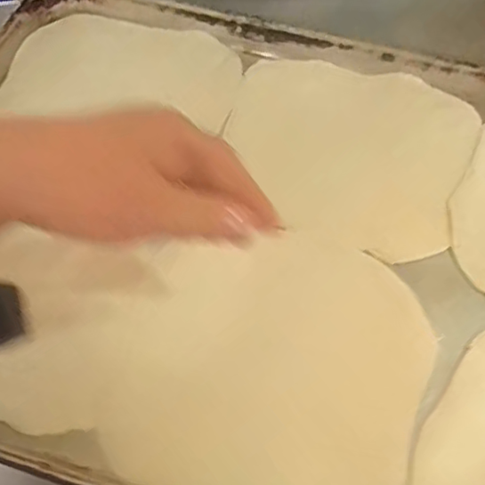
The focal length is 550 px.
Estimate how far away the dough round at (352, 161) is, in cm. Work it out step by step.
Edges: (232, 105), (455, 188)
True size: about 18.7 cm
Size in pixels = sqrt((455 - 232)^2 + (188 - 105)^2) = 238 px
Distance = focal length * true size / size in pixels = 550 * 18.7 / 238 = 43.2 cm
